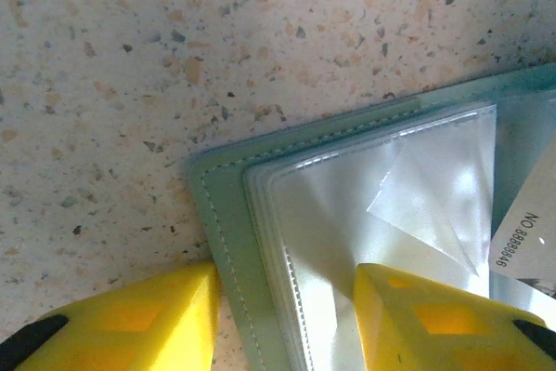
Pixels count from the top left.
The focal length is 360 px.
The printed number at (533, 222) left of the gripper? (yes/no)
no
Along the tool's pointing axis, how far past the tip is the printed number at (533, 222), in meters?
0.007
